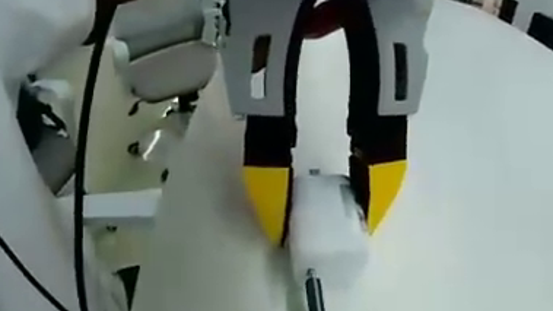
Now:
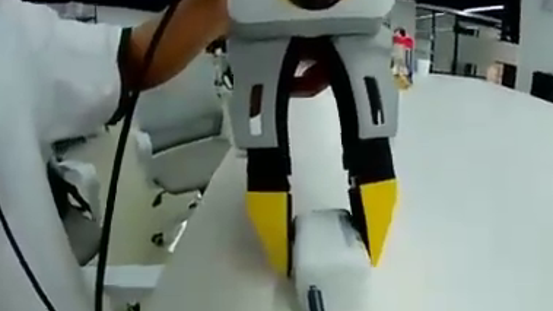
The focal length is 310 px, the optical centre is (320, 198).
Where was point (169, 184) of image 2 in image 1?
[147, 93]
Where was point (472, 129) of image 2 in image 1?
[472, 69]
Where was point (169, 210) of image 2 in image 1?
[146, 118]
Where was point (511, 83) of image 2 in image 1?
[509, 18]
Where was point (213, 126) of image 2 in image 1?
[194, 30]
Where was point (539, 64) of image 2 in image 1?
[541, 6]
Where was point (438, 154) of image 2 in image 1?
[438, 96]
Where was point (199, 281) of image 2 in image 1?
[189, 250]
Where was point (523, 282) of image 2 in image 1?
[513, 268]
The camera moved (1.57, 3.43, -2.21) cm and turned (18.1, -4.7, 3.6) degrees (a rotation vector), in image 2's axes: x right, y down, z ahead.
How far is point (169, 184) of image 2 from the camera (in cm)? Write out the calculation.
In image 1: (147, 93)
Lens distortion: too large to triangulate
Estimated depth ≈ 121.5 cm
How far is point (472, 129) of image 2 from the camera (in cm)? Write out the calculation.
In image 1: (472, 69)
Lens distortion: too large to triangulate
Estimated depth ≈ 50.1 cm
